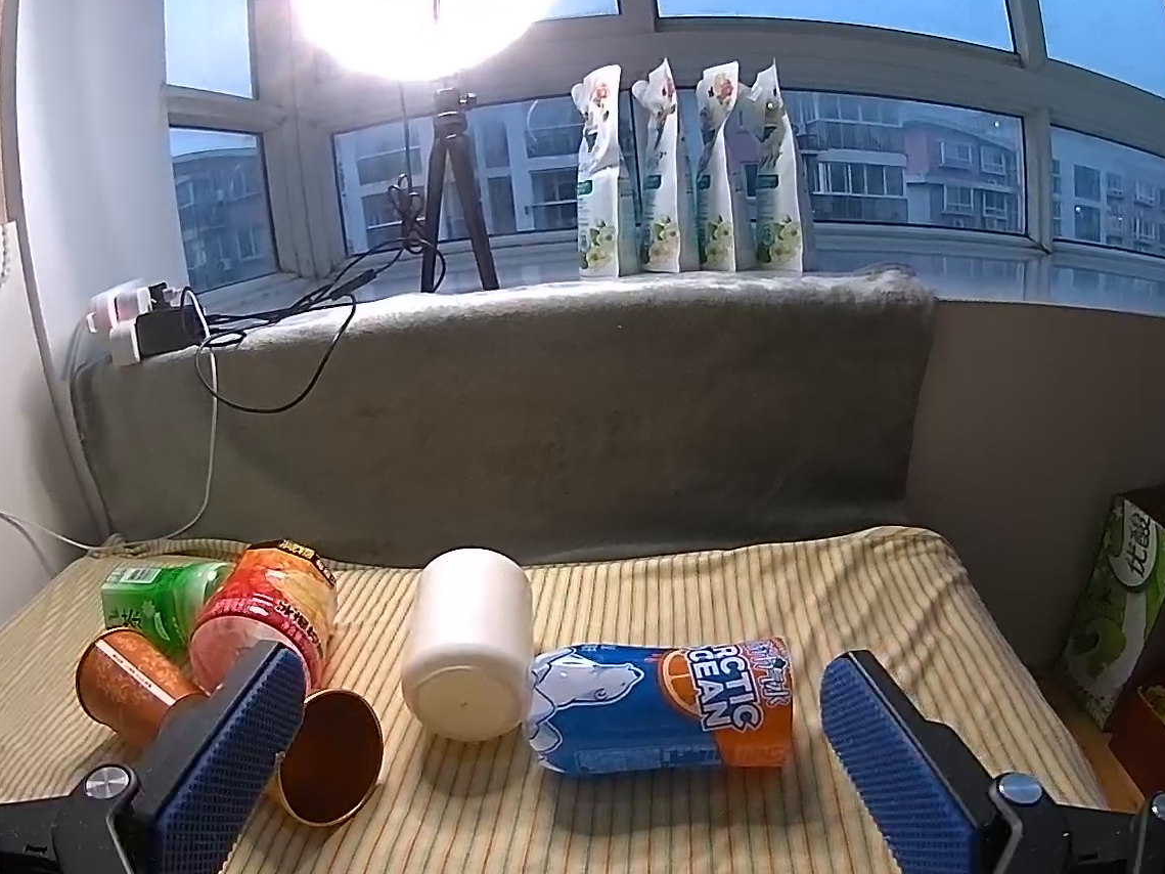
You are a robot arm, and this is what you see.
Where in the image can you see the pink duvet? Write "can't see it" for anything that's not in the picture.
can't see it
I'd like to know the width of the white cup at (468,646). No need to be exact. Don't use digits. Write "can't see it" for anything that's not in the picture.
seven centimetres
